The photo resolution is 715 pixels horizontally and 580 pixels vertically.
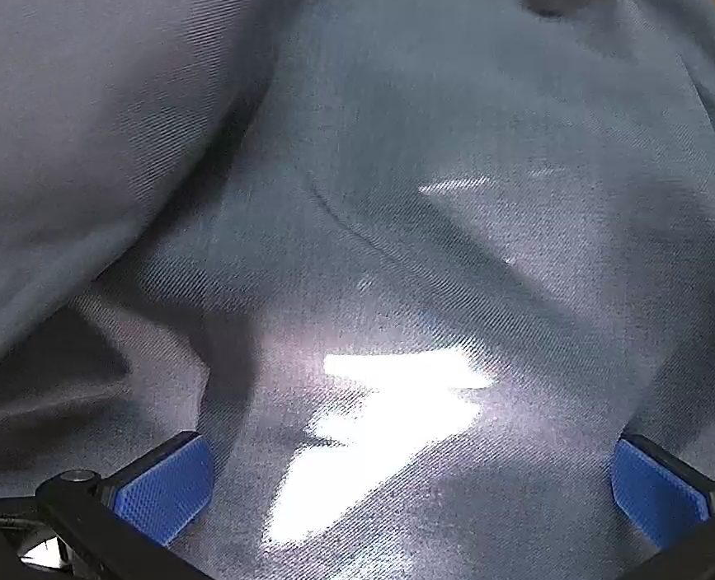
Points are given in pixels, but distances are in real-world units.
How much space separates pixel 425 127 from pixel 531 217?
4.1cm

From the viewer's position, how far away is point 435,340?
14.8 centimetres

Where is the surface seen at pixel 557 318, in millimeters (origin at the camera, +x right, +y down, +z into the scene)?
(50, 7, 149)

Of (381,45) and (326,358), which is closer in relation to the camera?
(326,358)

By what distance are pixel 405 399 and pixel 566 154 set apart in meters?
0.083

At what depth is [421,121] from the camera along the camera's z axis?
0.566 feet

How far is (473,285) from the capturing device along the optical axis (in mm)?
153

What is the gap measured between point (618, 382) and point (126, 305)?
12.8 centimetres

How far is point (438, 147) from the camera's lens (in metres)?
0.169

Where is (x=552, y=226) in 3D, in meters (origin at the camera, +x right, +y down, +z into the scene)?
(0.052, -0.017, 0.157)

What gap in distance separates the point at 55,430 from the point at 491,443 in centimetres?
11.1

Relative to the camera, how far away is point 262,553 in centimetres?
13.4

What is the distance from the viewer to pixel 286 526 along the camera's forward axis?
0.136 m

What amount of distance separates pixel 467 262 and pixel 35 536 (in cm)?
11.8

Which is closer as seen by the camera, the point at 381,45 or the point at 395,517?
the point at 395,517

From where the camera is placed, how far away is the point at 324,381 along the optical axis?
14.7 cm

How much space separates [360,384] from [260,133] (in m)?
0.076

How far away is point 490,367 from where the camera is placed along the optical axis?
145mm

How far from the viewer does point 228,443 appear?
0.474ft

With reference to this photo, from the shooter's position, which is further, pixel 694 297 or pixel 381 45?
pixel 381 45

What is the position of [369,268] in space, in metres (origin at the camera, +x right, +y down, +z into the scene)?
(0.003, -0.006, 0.157)
